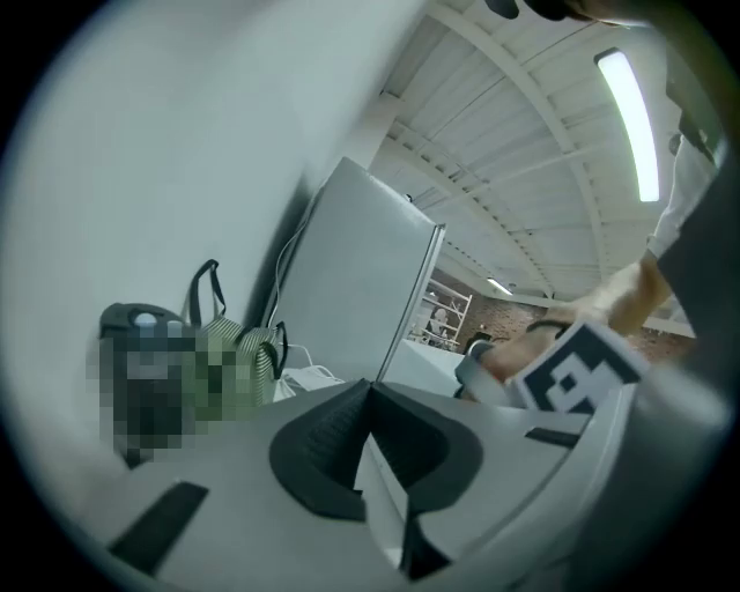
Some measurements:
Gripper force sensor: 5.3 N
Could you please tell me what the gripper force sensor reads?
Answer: It reads 5.3 N.
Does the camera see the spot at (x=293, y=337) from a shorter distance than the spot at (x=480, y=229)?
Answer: Yes
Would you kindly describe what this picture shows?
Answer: A fisheye view from a gripper shows its dark jaws in front, a bag and a partly pixelated dark object beside a pale wall on the left, a tall grey panel-like object in the middle, and a bright ceiling with arched beams above.
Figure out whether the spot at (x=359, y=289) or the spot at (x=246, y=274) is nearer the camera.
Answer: The spot at (x=246, y=274)
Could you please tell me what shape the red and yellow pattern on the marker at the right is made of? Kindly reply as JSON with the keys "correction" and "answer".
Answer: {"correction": "The marker's pattern is black and white, not red and yellow.", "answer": "It is made of square blocks."}
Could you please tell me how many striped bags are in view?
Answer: There is one striped bag.
